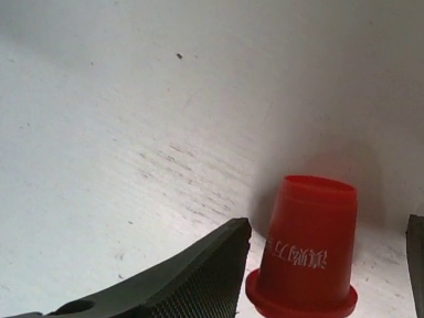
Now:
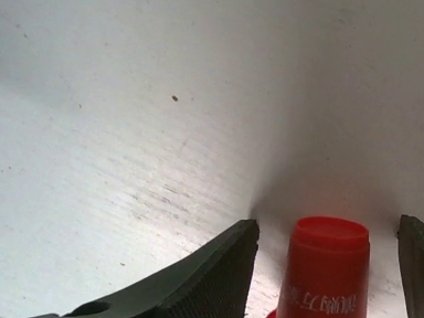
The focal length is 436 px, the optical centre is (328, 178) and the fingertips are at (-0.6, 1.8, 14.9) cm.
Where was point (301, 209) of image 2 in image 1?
[302, 172]
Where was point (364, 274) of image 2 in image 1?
[351, 232]
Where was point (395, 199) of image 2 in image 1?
[395, 164]
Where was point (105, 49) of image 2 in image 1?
[115, 7]
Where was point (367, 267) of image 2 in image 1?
[354, 226]
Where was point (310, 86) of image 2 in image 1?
[311, 45]
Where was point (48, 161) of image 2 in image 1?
[62, 118]
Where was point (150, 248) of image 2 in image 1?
[156, 208]
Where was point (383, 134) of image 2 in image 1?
[384, 94]
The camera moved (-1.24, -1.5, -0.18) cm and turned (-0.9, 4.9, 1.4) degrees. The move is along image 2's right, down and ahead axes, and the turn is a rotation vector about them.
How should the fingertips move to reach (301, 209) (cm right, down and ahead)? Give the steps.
In image 1: (302, 172)
Lens distortion: small
Corrected for the turn = (302, 172) rotated by (0.9, -4.9, -1.4) degrees = (264, 166)
Disparity in y = 166 - 209 = -43 px
Pixels from centre = 166 - 178 = -12 px
Depth = (focal length * move down - pixels from centre * move ahead) / disparity = (436 * (-1.5) - (-12) * (-0.18)) / (-43) = (-654 - 2.16) / (-43) = -656.16 / (-43) = 15.3 cm
Right of the camera = (x - centre x) * depth / focal length = (301 - 328) * 15.3 / 436 = -0.9 cm
Down from the camera = (y - centre y) * depth / focal length = (209 - 178) * 15.3 / 436 = 1.1 cm
Offset = (right, down, depth) - fingertips = (-0.9, 1.1, 15.3) - (-0.6, 1.8, 14.9) = (-0.3, -0.7, 0.4) cm
If I closed now, would that point be between the fingertips? maybe
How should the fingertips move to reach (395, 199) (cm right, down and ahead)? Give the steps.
In image 1: (395, 164)
Lens distortion: small
Corrected for the turn = (395, 164) rotated by (0.9, -4.9, -1.4) degrees = (357, 156)
Disparity in y = 156 - 199 = -43 px
Pixels from centre = 156 - 178 = -22 px
Depth = (focal length * move down - pixels from centre * move ahead) / disparity = (436 * (-1.5) - (-22) * (-0.18)) / (-43) = (-654 - 3.96) / (-43) = -657.96 / (-43) = 15.3 cm
Right of the camera = (x - centre x) * depth / focal length = (395 - 328) * 15.3 / 436 = 2.4 cm
Down from the camera = (y - centre y) * depth / focal length = (199 - 178) * 15.3 / 436 = 0.7 cm
Offset = (right, down, depth) - fingertips = (2.4, 0.7, 15.3) - (-0.6, 1.8, 14.9) = (3.0, -1.1, 0.4) cm
If I closed now, would that point be between the fingertips? maybe
